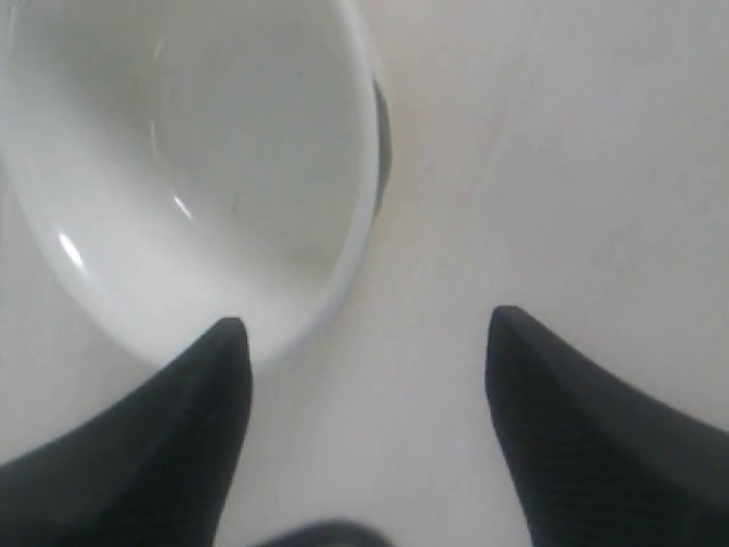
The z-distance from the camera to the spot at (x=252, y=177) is 19.1cm.
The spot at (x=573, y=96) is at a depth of 13.9cm.
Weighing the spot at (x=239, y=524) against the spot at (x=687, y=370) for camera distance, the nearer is the spot at (x=687, y=370).
